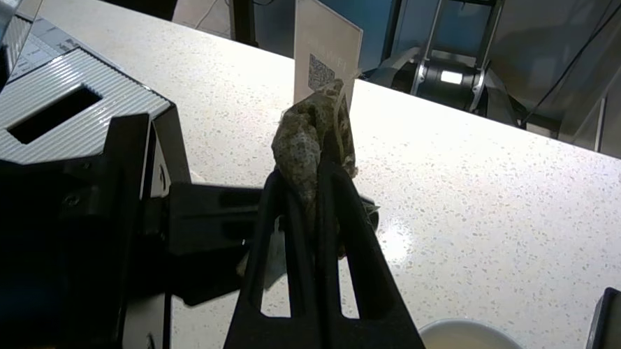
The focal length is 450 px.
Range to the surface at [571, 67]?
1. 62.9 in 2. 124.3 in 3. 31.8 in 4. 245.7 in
1.
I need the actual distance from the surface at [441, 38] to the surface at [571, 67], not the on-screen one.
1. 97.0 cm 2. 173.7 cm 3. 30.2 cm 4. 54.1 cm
4.
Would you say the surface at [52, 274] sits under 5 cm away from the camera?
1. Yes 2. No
2.
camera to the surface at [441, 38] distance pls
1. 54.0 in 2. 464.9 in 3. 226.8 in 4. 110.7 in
1.
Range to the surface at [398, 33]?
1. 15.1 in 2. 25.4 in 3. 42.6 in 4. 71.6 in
4.
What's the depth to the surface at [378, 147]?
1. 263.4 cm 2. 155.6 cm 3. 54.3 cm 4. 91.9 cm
3.
